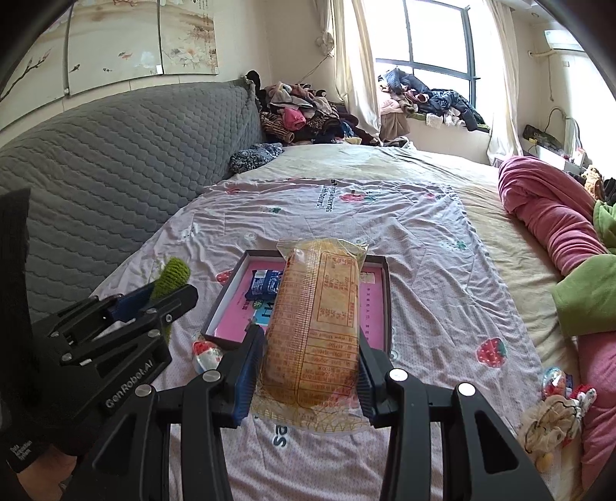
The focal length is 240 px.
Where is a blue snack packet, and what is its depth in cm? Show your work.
Pixel: (263, 285)
Edges: (259, 301), (268, 269)
Size in the image = √((268 − 259)² + (301 − 269)²) = 33 px
True size ≈ 6.4 cm
Distance from the camera = focal length × true size / size in the image = 240 × 6.4 / 33 = 46.5 cm
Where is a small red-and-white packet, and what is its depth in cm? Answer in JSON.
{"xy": [206, 354], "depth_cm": 31.1}
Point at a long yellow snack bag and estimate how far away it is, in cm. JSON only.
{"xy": [313, 324], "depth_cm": 9.6}
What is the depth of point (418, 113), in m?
1.972
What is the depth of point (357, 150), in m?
1.285
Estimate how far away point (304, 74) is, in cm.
186.9
